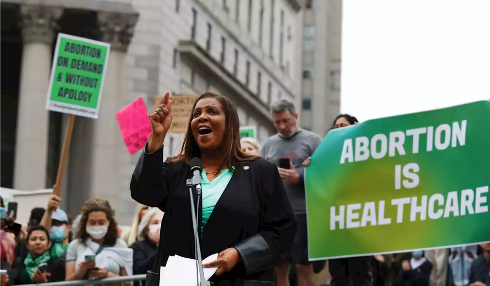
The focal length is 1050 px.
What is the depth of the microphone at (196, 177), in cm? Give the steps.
Edges: (194, 157), (199, 194)
True size across the view: about 19.7 cm
Size in pixels = sqrt((199 - 194)^2 + (194 - 157)^2) = 37 px
Depth = focal length * true size / size in pixels = 1050 * 19.7 / 37 = 559.1 cm
